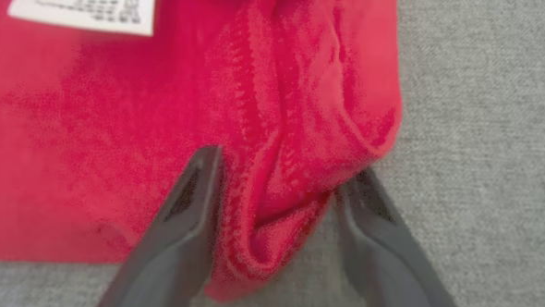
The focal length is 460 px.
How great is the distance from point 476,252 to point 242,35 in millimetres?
73

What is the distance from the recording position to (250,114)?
0.103 metres

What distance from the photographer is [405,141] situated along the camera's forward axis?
4.25 inches

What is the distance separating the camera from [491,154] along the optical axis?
0.351ft

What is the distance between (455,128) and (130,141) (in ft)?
0.257

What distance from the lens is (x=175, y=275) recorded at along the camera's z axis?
0.240 feet

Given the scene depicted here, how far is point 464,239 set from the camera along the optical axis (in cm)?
9.7

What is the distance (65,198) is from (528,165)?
0.347ft

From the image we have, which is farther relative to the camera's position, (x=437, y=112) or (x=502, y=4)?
(x=502, y=4)

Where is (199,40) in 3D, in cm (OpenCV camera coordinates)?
(-1.9, -2.9, 11.7)

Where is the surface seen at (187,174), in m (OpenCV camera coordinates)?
(-0.017, 0.004, 0.093)

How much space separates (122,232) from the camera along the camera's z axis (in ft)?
0.321

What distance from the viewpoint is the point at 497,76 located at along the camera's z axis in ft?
0.389

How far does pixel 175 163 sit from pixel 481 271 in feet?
0.226

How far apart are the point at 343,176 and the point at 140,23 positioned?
51 millimetres

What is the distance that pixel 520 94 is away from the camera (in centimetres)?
11.6

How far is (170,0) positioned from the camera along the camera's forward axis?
0.120 m

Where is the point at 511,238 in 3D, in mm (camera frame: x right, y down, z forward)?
(51, 18, 97)

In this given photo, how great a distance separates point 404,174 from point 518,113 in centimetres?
3.7

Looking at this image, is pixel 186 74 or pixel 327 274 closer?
pixel 327 274

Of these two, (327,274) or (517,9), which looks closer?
(327,274)
